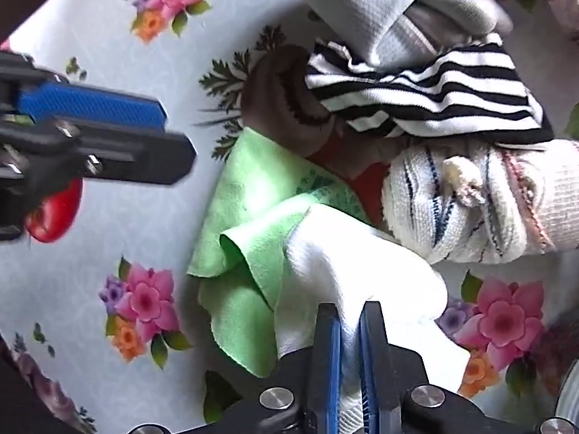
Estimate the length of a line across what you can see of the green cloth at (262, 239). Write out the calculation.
Actual size ≈ 8.0 cm
Edge pixels: (211, 322), (311, 163)
Apparent size = √((311 - 211)² + (322 - 163)²) = 188 px
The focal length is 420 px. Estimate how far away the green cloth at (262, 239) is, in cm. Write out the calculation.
Depth = focal length × actual size / apparent size = 420 × 8.0 / 188 = 17.9 cm
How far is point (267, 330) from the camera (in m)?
0.151
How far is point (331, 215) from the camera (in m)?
0.136
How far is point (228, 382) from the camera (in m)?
0.181
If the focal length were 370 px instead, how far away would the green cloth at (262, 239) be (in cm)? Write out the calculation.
Depth = focal length × actual size / apparent size = 370 × 8.0 / 188 = 15.7 cm
